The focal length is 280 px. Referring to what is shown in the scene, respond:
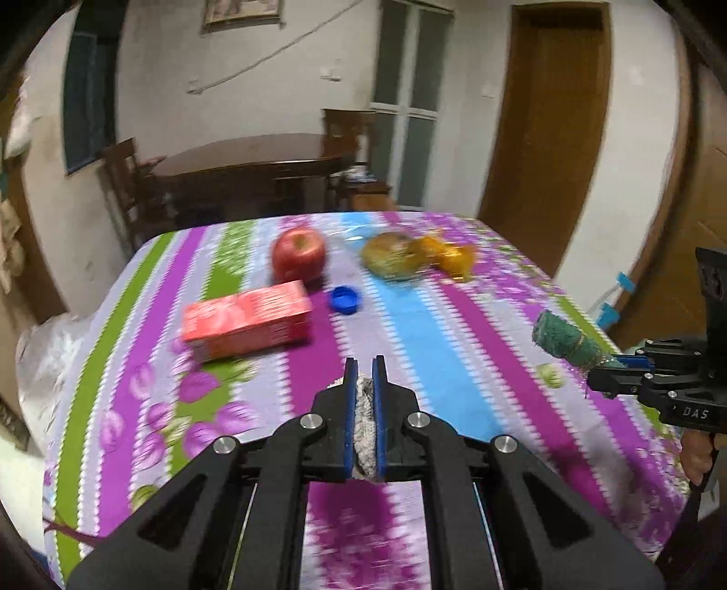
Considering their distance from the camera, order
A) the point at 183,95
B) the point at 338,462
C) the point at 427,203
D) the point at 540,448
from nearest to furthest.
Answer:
1. the point at 338,462
2. the point at 540,448
3. the point at 183,95
4. the point at 427,203

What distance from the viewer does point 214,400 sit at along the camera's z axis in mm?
217

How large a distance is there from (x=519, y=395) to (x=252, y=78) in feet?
7.620

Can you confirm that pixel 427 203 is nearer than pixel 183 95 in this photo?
No

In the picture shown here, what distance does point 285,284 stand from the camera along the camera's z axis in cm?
29.7

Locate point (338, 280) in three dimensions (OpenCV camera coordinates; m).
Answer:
(-0.038, -0.028, 0.381)

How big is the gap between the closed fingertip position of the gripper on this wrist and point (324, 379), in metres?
0.135

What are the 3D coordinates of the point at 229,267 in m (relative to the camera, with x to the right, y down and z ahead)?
(-0.209, -0.051, 0.389)

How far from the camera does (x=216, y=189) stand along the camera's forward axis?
0.956 meters

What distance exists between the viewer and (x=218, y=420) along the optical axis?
203 millimetres

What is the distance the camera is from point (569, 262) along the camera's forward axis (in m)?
1.315

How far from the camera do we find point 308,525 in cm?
14.6

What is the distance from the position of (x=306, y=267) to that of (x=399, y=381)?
0.175 metres

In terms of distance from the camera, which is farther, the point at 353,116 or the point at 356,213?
the point at 353,116

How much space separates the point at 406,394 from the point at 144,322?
1.163 ft

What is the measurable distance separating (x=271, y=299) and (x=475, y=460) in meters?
0.252

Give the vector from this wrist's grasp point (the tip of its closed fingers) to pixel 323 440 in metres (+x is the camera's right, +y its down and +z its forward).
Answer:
(-0.013, 0.008, -0.054)

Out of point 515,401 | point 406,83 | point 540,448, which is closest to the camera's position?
point 540,448

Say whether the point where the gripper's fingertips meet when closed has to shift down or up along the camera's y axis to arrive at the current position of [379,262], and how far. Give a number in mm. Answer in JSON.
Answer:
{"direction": "up", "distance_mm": 88}

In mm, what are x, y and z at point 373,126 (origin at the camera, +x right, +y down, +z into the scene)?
(61, -1410, 1941)

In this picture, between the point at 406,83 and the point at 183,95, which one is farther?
the point at 406,83

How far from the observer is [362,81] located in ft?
5.533

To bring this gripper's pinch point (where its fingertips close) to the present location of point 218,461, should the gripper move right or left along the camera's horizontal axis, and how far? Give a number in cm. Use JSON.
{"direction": "left", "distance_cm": 4.0}

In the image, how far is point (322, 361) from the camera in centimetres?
27.0

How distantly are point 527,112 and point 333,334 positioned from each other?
7.461 ft

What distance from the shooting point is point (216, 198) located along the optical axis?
101.9 cm

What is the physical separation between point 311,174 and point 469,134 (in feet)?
5.588
